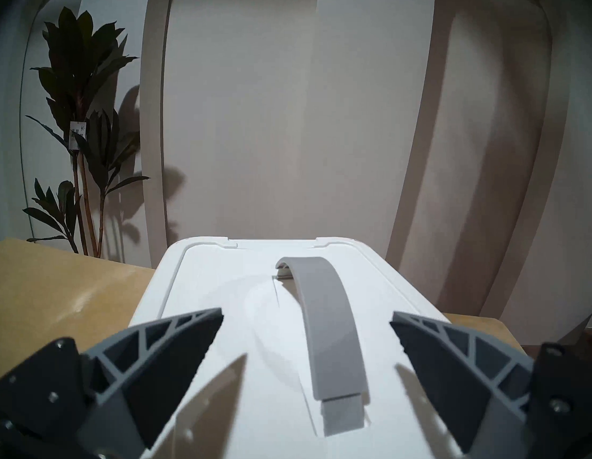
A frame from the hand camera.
how far the point at (x=239, y=176) from the grey arched handle near (x=329, y=327)
Give it in feet.
~4.6 ft

For the point at (x=236, y=86) and the grey arched handle near (x=329, y=327), how much farther from the camera is the first? Give it in feet.
3.8 ft behind.

camera to the point at (x=489, y=151) distance pls
Give it in feet.
4.1 ft or so.

What's the camera depth reading for the point at (x=202, y=12)? Give it in feet.
Its depth is about 3.8 ft.

I'd like the distance from the camera to the point at (x=143, y=120). Give it in feet.
Close to 4.0 ft.

What is the depth value of the point at (x=239, y=176)? Give it in feet.
Close to 4.7 ft.

How far off is the point at (x=489, y=151) from the point at (x=544, y=264)? Give it in feet.
About 2.3 ft.

Estimate how far from the lens the point at (x=136, y=76) is. Give it in feet.
Roughly 3.7 ft.

